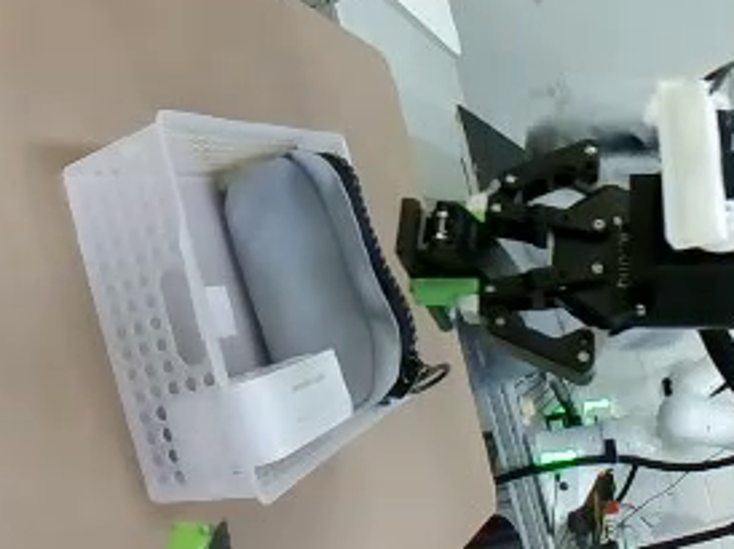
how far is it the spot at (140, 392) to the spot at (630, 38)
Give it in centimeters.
approximately 332 cm
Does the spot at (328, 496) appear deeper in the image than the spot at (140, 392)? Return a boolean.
true
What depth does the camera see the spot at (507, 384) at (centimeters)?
approximately 209 cm
